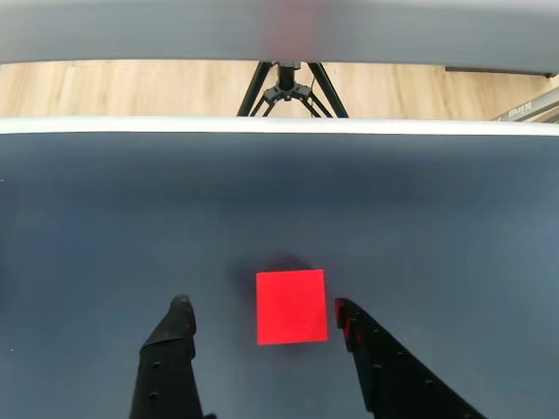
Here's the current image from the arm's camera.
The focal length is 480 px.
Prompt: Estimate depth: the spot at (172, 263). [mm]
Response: 201 millimeters.

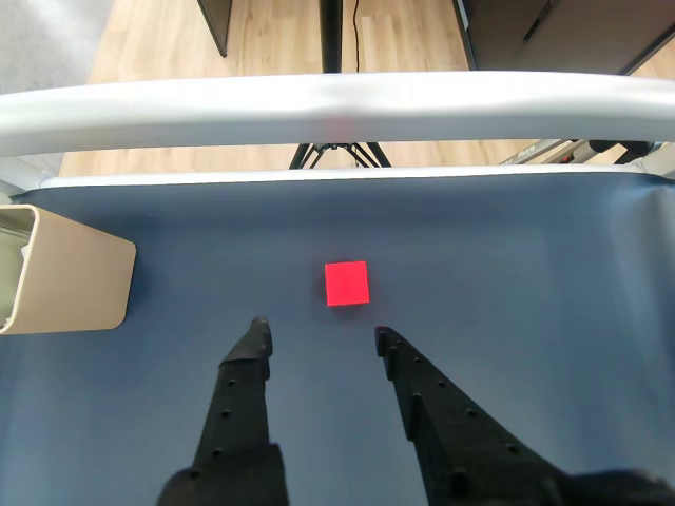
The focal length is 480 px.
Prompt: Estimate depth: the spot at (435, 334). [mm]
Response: 279 millimeters.

